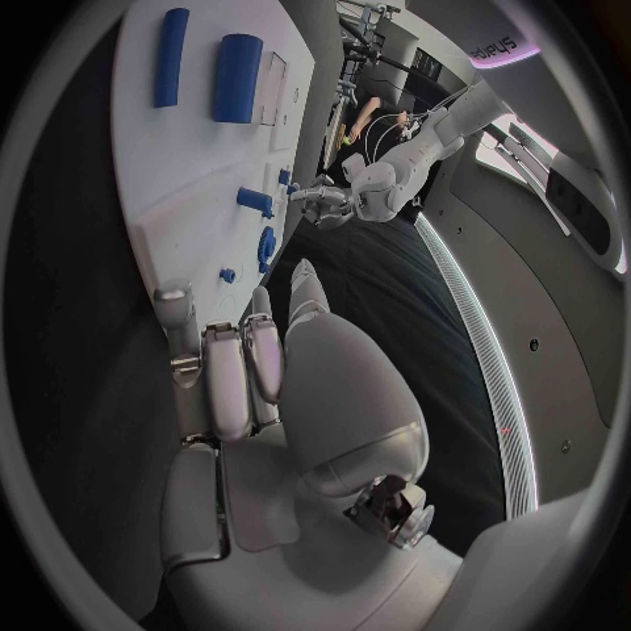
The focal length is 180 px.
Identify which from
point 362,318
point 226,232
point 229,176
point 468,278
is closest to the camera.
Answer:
point 229,176

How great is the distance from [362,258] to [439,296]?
972 mm

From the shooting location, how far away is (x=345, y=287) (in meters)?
1.073

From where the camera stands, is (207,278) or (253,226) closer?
(207,278)

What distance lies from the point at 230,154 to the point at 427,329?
1389 millimetres

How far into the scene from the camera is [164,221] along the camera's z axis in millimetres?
86

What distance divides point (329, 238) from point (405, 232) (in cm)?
200.8

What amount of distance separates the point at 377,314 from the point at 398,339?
0.175 m

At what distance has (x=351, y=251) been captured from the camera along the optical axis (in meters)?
1.408

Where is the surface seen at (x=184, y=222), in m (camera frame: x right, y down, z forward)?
(-0.095, -0.056, 0.106)

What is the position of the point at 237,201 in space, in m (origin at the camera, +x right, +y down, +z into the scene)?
(-0.083, -0.101, 0.172)

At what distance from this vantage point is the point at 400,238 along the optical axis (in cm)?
225.9

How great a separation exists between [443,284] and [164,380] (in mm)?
2537

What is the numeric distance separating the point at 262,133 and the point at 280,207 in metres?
0.188

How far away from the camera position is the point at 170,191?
90 millimetres

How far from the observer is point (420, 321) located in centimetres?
115.8

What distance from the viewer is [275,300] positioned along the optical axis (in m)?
0.794

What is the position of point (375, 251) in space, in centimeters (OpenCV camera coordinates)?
(61.2, -49.2, 159.9)

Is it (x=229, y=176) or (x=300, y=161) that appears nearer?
(x=229, y=176)

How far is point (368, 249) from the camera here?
1.575 meters

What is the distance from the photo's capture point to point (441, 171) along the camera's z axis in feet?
8.243

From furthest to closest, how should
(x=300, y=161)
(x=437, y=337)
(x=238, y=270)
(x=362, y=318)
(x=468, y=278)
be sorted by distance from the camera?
(x=468, y=278), (x=437, y=337), (x=362, y=318), (x=300, y=161), (x=238, y=270)

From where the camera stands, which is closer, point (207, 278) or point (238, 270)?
point (207, 278)
